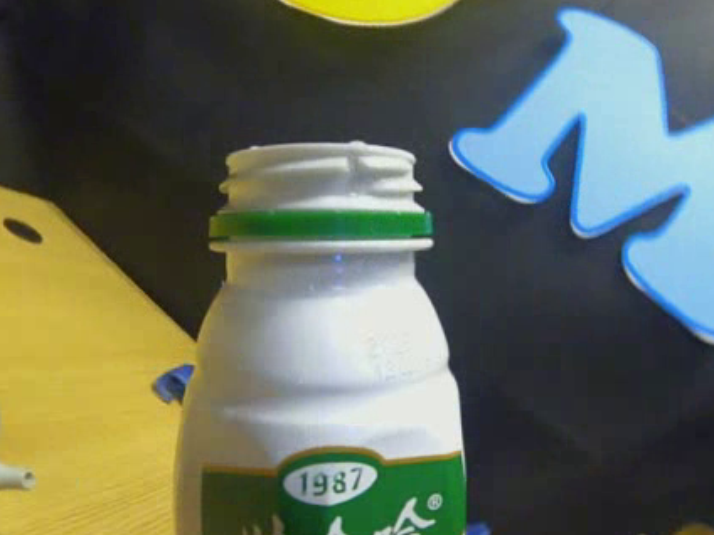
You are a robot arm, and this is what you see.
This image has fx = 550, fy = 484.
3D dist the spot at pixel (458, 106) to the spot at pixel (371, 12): 19.1 centimetres
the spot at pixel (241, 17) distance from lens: 64.5 centimetres
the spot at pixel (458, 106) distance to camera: 55.6 centimetres
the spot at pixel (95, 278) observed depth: 60.7 centimetres
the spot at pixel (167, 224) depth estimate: 63.3 centimetres
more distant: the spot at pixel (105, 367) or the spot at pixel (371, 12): the spot at pixel (371, 12)
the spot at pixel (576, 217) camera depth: 50.4 centimetres
